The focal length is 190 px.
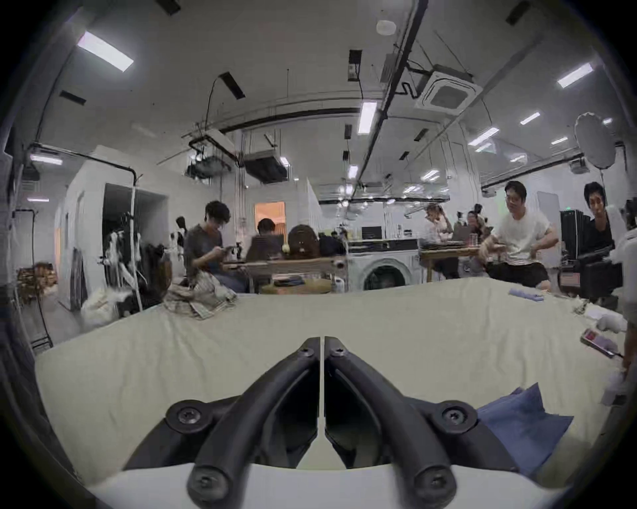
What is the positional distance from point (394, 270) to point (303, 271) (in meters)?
0.72

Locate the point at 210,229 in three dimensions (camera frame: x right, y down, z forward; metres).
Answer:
(-1.005, -0.236, 1.569)

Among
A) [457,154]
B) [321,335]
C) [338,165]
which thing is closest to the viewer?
[321,335]

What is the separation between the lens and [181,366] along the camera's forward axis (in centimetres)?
32.0

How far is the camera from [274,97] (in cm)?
350.6

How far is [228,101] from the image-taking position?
3.64m

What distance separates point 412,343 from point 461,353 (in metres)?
0.13

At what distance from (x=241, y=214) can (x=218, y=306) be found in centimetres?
594.5

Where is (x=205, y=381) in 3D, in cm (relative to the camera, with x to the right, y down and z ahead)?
(-23.4, 26.3, 28.7)

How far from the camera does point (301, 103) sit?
3575mm

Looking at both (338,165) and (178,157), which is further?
(338,165)

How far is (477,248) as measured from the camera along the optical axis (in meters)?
1.26

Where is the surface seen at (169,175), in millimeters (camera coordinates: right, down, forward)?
(-3887, -2072, 3612)

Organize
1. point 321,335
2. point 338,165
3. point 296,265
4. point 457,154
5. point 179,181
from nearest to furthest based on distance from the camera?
point 321,335 < point 296,265 < point 179,181 < point 457,154 < point 338,165

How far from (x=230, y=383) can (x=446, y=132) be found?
8157 millimetres

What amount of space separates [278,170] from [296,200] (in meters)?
1.25

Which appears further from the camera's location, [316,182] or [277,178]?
[316,182]

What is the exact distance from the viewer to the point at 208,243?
5.046 ft

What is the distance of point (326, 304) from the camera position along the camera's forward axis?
2.736ft

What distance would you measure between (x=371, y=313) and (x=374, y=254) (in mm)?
782

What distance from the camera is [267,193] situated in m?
6.22

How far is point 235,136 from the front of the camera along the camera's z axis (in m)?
5.05

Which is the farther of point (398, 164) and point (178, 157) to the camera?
point (398, 164)
